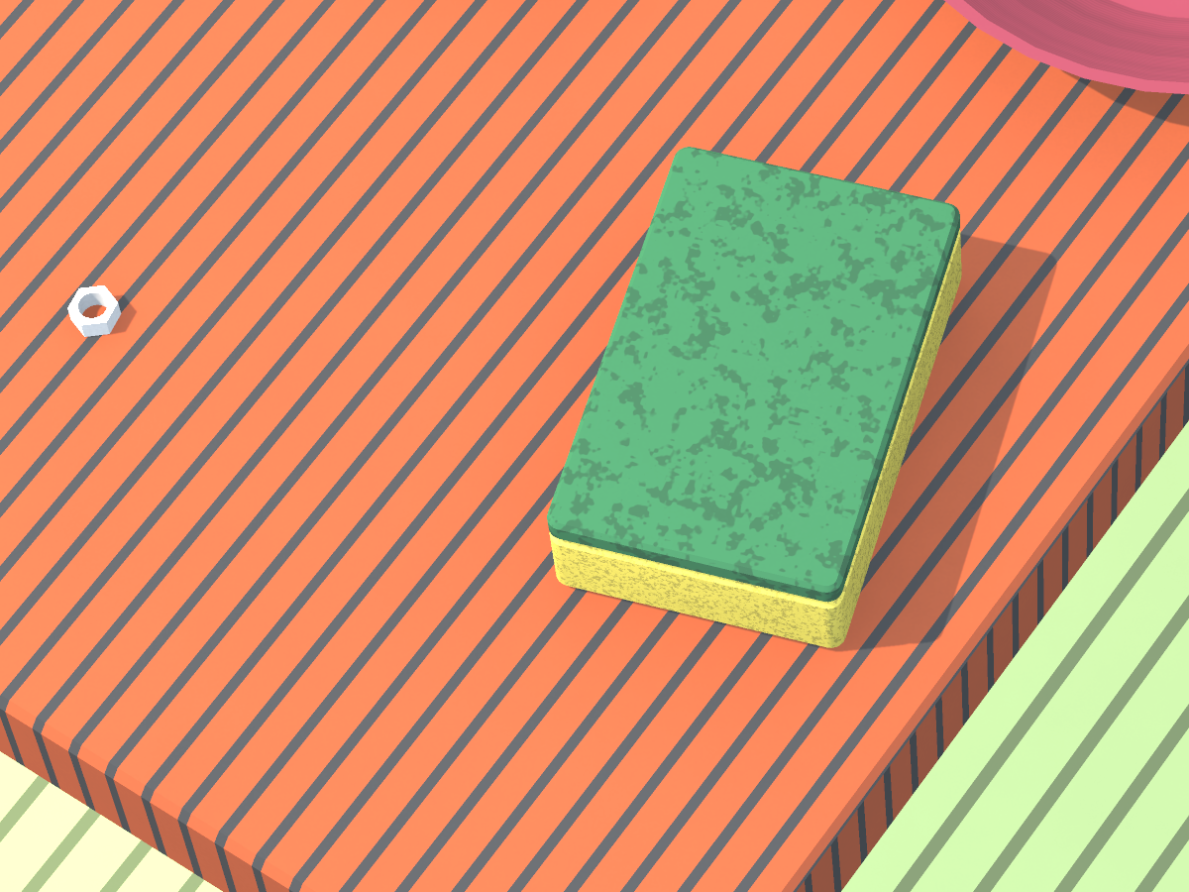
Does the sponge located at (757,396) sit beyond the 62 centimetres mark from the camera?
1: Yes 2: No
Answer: 1
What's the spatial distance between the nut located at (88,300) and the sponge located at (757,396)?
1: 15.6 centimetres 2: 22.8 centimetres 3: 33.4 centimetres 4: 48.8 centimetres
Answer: 1
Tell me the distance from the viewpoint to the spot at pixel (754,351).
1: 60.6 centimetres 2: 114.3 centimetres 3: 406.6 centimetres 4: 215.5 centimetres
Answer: 2
